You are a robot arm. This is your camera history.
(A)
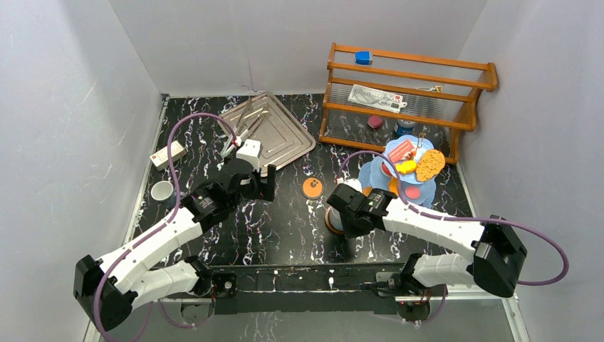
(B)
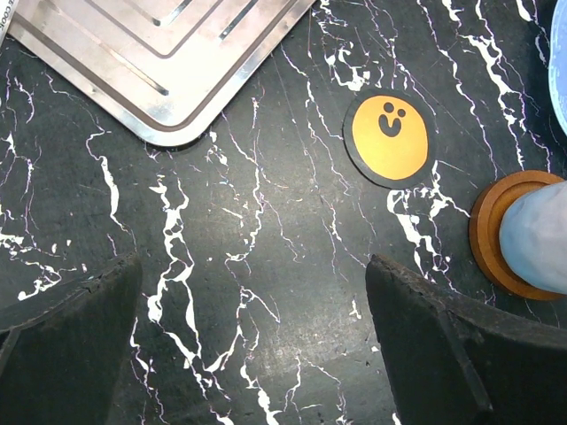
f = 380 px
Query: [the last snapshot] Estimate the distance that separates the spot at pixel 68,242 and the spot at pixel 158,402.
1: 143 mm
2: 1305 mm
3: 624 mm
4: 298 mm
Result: 1: 143 mm
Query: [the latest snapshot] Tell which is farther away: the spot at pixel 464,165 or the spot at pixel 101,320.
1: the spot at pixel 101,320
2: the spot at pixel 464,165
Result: 2: the spot at pixel 464,165
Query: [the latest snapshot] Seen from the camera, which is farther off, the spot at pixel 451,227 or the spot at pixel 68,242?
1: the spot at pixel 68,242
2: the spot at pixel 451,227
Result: 2: the spot at pixel 451,227
